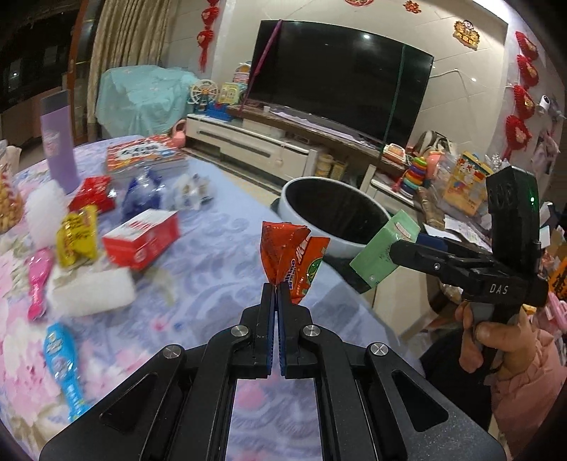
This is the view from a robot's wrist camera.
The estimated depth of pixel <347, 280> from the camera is 10.6 inches.
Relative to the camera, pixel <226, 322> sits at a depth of 7.3 inches.
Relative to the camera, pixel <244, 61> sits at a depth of 57.5 inches.
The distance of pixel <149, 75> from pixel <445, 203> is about 94.7 inches.
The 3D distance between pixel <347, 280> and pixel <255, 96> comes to 60.9 inches.
